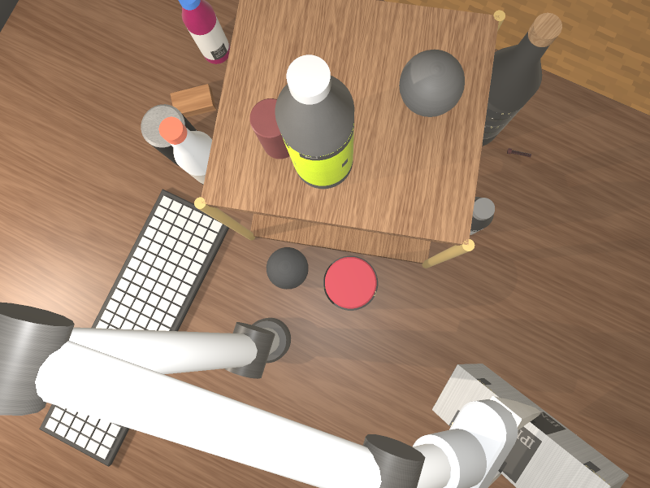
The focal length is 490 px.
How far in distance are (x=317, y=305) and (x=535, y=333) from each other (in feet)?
1.15

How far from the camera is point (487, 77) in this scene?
53.7cm

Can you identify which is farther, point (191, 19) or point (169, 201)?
point (169, 201)

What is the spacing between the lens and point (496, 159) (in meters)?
0.82

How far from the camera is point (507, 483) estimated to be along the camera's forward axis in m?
0.76

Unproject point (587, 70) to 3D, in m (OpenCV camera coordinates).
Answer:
(0.834, -0.551, 1.561)

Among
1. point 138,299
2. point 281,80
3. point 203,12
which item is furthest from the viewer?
point 138,299

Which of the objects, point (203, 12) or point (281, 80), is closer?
point (281, 80)

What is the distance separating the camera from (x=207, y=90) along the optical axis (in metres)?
0.83

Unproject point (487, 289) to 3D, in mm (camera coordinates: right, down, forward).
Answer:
(263, 73, 794)

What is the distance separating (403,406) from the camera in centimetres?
78.0

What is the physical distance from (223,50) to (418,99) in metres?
0.47

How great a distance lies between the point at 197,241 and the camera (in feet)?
2.65

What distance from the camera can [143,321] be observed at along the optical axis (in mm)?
798

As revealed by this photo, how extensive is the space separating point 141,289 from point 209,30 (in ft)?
1.39

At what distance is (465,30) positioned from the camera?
0.55 m

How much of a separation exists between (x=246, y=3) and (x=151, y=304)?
0.48 metres

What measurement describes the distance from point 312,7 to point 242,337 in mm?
389

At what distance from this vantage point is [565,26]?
1.58 meters

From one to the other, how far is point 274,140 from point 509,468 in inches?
17.89

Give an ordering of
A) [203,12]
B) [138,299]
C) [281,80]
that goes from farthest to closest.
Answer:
[138,299]
[203,12]
[281,80]

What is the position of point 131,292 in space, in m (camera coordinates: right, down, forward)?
(-0.317, 0.079, 0.804)
